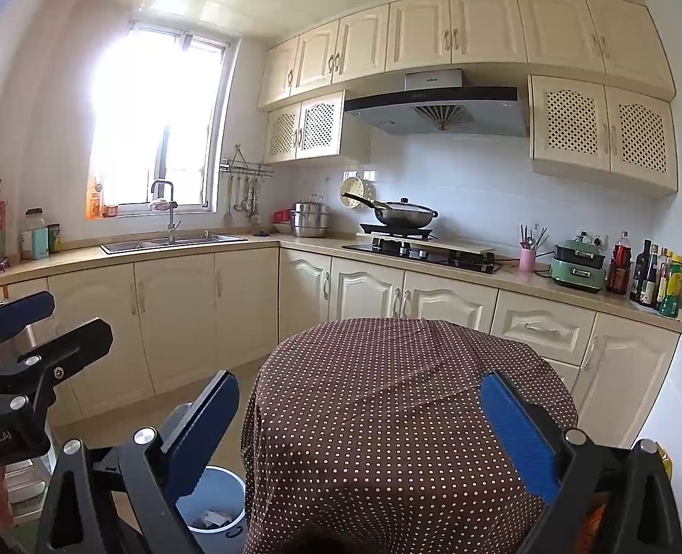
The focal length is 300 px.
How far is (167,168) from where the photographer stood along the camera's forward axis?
173.2 centimetres

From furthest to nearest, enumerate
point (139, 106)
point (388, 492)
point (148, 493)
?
point (139, 106) > point (388, 492) > point (148, 493)

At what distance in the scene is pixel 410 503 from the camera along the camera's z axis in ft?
0.797

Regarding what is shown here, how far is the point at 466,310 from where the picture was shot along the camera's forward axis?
1117 mm

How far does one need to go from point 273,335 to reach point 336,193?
3.613 ft

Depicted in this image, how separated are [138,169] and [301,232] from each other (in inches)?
48.83

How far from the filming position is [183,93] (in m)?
1.662

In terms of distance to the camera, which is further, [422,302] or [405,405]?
[422,302]

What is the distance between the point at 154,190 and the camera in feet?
4.967

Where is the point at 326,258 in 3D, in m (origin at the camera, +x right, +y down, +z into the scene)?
(-0.072, -0.096, 1.535)

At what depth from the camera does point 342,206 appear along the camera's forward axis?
7.012 feet

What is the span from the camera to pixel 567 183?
3.967ft

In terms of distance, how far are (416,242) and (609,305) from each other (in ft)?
2.935

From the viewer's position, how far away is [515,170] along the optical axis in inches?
54.64

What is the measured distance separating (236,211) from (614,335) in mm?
2317

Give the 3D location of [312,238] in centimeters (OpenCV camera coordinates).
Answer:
(-18.9, -25.5, 199.2)

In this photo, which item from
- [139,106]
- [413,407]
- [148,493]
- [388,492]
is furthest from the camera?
[139,106]

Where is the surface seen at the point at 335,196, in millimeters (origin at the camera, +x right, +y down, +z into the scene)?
(-46, -595, 2167)

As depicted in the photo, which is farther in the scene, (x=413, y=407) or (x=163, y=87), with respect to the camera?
(x=163, y=87)

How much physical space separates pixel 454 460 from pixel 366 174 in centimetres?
194.6

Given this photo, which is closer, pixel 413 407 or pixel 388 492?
pixel 388 492

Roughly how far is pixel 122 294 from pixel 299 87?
1645mm

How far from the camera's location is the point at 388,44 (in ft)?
4.235
